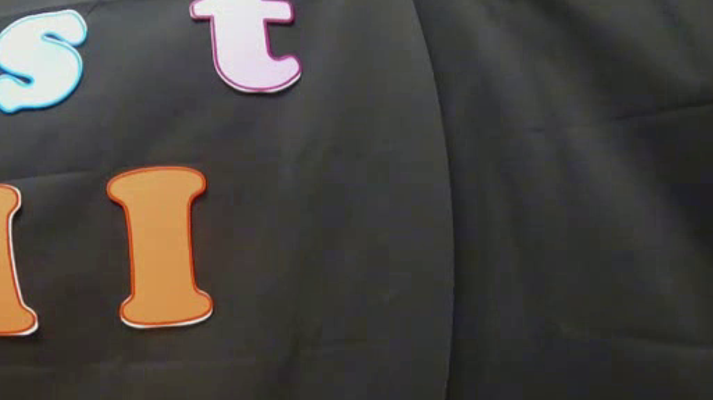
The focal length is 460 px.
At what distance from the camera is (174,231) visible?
73.5 centimetres

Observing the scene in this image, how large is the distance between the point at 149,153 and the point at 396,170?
473mm

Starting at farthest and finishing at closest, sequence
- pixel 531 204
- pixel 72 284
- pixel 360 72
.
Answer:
pixel 360 72, pixel 531 204, pixel 72 284

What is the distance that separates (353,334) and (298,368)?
0.133 meters

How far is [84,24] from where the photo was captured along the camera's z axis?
70.1cm

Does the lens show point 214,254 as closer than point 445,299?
Yes

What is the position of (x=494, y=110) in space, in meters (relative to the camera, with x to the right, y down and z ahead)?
(0.290, -0.210, 0.868)

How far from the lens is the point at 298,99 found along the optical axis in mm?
837

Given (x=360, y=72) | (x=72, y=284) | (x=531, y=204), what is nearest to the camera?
(x=72, y=284)

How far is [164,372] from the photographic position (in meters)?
0.706

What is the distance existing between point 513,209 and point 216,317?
2.000 ft

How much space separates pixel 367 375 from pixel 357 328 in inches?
4.60

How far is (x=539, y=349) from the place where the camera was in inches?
28.63

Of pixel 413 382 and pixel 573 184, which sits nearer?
pixel 573 184

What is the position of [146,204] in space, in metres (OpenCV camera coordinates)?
(-0.366, 0.003, 0.720)

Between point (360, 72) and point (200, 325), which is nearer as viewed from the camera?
point (200, 325)

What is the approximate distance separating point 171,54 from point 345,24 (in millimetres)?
368

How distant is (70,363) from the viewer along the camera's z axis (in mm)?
641

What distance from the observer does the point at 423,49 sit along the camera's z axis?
0.953 metres

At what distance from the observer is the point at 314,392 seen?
2.623 ft

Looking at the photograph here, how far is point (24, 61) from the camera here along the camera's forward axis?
648 millimetres

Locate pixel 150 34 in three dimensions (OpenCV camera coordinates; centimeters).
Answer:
(-36.4, -38.5, 74.6)

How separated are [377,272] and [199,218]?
357mm
